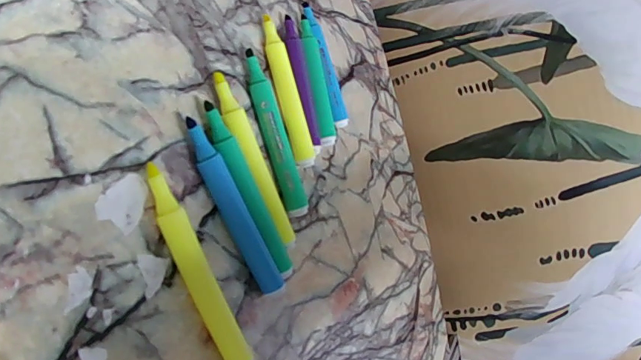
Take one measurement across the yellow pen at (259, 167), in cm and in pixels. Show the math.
Actual size: about 11.9 cm
Opposite edges: (214, 74), (294, 240)
Apparent size = sqrt((294 - 214)^2 + (240 - 74)^2) = 184 px
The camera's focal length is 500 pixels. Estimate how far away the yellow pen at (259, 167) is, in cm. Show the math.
Distance = focal length * actual size / apparent size = 500 * 11.9 / 184 = 32.3 cm
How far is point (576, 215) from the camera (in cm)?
66.7
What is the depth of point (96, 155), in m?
0.21
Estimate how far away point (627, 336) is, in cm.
66.2
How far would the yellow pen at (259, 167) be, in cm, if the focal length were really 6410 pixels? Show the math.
Distance = focal length * actual size / apparent size = 6410 * 11.9 / 184 = 414.6 cm
